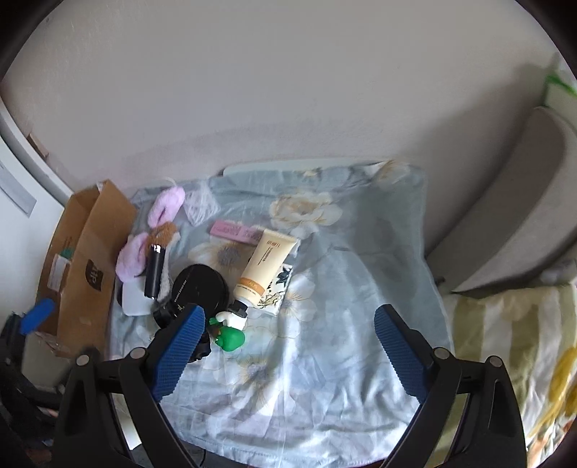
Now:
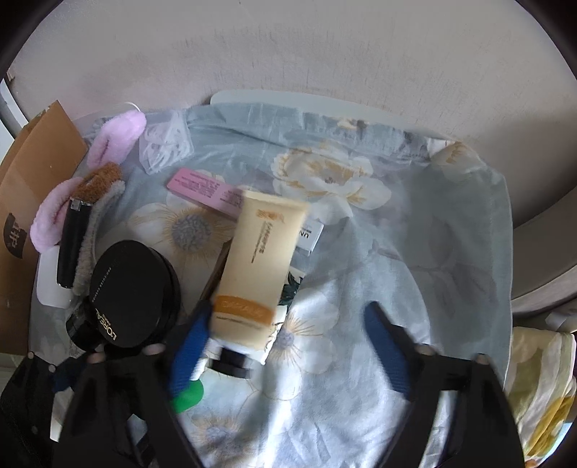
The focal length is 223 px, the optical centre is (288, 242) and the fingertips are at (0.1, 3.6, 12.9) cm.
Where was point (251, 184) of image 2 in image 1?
[258, 224]
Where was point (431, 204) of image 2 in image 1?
[374, 211]
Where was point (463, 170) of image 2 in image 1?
[393, 181]
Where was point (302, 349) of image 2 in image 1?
[298, 308]
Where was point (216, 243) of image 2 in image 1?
[244, 260]
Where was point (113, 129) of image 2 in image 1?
[167, 201]
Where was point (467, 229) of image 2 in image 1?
[398, 220]
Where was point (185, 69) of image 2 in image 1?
[202, 154]
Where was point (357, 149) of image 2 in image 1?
[319, 188]
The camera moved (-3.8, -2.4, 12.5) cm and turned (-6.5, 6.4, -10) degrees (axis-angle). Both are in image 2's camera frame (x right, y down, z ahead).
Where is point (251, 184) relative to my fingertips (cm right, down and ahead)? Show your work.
In image 1: (258, 224)
Lens distortion: small
Corrected for the turn = (258, 224) rotated by (6.5, -6.4, 10) degrees = (238, 190)
Parallax in x = 238 − 251 = -13 px
Pixels from centre = 238 − 288 = -50 px
Depth = (focal length × move right − pixels from centre × move ahead) / parallax = (223 × (-3.8) − (-50) × 12.5) / (-13) = (-847.4 − (-625)) / (-13) = -222.4 / (-13) = 17.1 cm
Right of the camera ≈ -3.0 cm
Down from the camera ≈ -4.6 cm
Offset = (right, down, depth) − fingertips = (-3.0, -4.6, 17.1) − (0.1, 3.6, 12.9) = (-3.1, -8.2, 4.2) cm
Is that point where the fingertips would close? no
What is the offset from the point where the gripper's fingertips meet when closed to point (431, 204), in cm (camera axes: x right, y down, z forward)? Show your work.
In image 1: (374, 211)
Lens distortion: too large to triangulate
Depth ≈ 17.4 cm
Right of the camera ≈ 13.3 cm
Down from the camera ≈ -3.5 cm
Offset = (right, down, depth) − fingertips = (13.3, -3.5, 17.4) − (0.1, 3.6, 12.9) = (13.2, -7.1, 4.5) cm
Is that point where the fingertips would close? no
